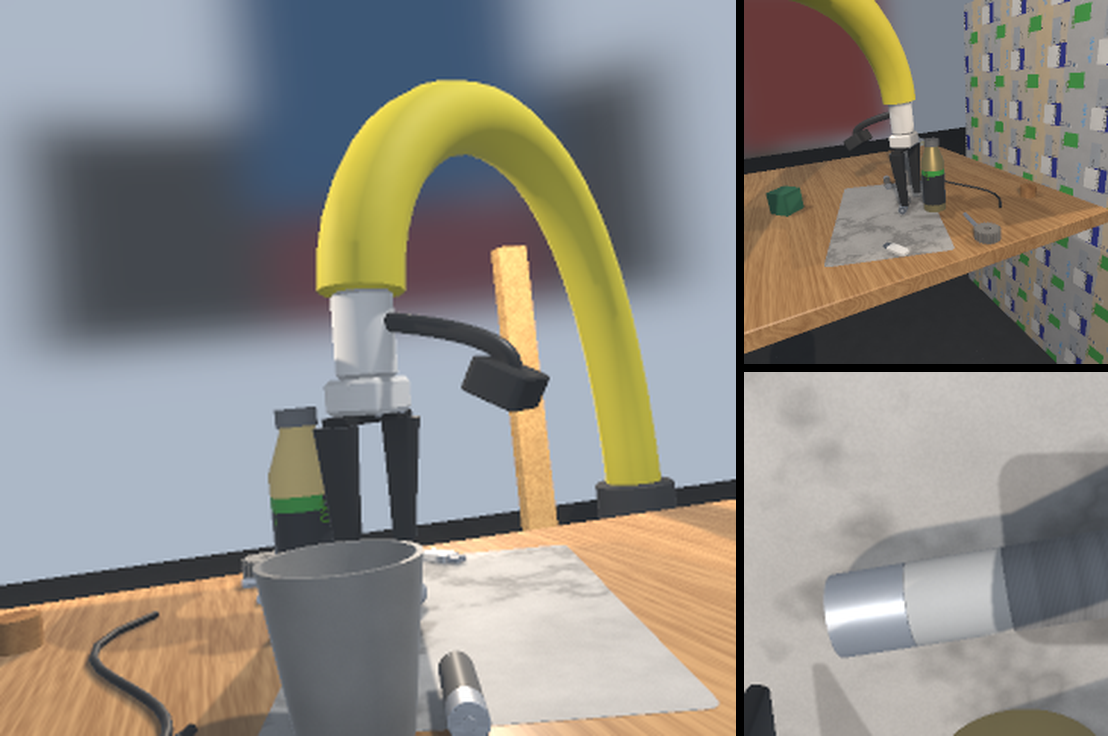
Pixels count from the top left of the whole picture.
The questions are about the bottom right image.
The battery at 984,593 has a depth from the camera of 0.142 m.
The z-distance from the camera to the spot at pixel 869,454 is 0.148 m.
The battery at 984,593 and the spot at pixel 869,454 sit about 0.037 m from each other.
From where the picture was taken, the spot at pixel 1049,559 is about 0.142 m away.
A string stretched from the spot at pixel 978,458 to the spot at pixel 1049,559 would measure 0.025 m.
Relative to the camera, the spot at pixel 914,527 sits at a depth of 0.155 m.
